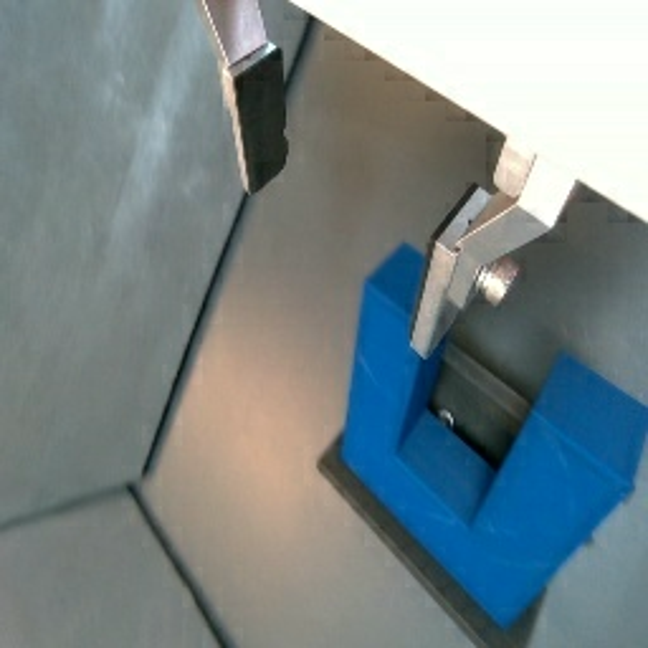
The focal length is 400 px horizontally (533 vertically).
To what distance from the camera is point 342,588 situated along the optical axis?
254mm

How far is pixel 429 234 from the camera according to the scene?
0.796 feet

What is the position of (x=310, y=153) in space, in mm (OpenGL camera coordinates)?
(-5, 93, -288)

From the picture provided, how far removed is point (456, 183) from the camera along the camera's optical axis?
0.236 m

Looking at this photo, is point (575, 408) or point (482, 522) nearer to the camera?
point (575, 408)

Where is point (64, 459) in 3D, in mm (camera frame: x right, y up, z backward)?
(-212, -86, -328)

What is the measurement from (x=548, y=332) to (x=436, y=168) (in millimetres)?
96

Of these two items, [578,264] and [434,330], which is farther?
[578,264]

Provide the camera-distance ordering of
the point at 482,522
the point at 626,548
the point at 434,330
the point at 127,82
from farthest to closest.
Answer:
the point at 127,82, the point at 626,548, the point at 482,522, the point at 434,330

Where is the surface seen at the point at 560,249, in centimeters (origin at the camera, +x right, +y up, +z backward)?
(12.9, 3.0, -20.8)

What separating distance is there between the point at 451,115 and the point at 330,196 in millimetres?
87

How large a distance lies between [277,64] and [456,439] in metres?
0.153

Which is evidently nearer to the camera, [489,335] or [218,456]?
[489,335]

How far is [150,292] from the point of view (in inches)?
12.26

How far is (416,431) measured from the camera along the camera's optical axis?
0.652ft

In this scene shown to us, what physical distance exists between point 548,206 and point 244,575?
0.928ft

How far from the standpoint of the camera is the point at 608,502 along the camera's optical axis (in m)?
0.122

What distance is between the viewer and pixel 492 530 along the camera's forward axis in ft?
0.533

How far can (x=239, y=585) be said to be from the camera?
11.57 inches

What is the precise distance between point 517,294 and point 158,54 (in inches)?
10.47

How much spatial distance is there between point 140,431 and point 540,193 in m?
0.332

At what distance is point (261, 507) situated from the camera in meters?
0.289

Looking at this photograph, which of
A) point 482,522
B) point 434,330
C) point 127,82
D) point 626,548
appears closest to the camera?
point 434,330
